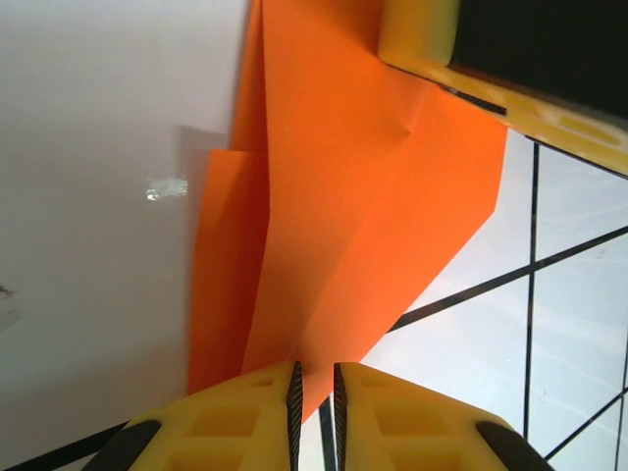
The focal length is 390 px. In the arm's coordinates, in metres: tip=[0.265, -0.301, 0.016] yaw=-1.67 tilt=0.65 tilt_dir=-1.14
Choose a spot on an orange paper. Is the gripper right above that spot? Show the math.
Orange paper: at (343, 216)
Where the gripper would land: (303, 367)
Offset right in the image ≈ 0.010 m
Offset up in the image ≈ 0.039 m
Image right, in the arm's axes = (cos(yaw), sin(yaw)) = (cos(-1.67), sin(-1.67)) = (-0.099, -0.995)
Image up, in the arm's axes = (-sin(yaw), cos(yaw)) = (0.995, -0.099)
Move = offset right × image right + offset up × image up = 0.010 × (-0.099, -0.995) + 0.039 × (0.995, -0.099) = (0.038, -0.014) m
Goal = tip + move = (0.265, -0.301) + (0.038, -0.014) = (0.303, -0.315) m
Length of the move = √(0.038² + (-0.014)²) = 0.040 m
Lined up (within 0.02 m)? 0.040 ≥ 0.02, so no
